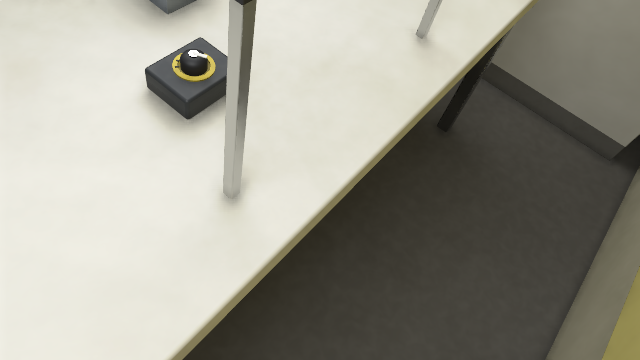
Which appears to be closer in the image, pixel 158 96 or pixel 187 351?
pixel 187 351

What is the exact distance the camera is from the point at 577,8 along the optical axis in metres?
2.111

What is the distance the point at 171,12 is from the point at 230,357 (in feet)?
3.487

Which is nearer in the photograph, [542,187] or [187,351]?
[187,351]

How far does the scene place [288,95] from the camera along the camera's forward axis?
3.696ft

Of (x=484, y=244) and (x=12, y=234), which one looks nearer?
(x=12, y=234)

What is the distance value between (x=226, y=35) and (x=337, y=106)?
1.085ft

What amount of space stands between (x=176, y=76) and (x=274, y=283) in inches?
37.79

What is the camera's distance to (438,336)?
1767mm

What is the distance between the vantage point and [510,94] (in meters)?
2.559

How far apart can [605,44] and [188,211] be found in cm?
201.1

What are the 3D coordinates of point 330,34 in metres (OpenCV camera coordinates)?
(0.027, -0.375, 1.273)

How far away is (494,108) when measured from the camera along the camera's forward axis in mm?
2498

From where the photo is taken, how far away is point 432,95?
1214 mm

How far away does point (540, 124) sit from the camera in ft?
8.178

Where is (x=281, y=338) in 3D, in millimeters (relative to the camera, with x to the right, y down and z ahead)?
(-130, 534, 1663)

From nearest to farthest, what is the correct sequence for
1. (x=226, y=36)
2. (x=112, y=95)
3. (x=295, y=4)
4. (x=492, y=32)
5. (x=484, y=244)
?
(x=112, y=95) < (x=226, y=36) < (x=295, y=4) < (x=492, y=32) < (x=484, y=244)

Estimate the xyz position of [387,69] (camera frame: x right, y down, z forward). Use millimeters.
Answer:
(169, -277, 1237)

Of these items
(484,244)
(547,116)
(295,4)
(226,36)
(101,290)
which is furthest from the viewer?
(547,116)

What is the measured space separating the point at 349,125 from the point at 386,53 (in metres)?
0.280

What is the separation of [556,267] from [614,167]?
742 millimetres

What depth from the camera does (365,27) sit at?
4.314 feet

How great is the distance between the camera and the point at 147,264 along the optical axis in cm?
84.6
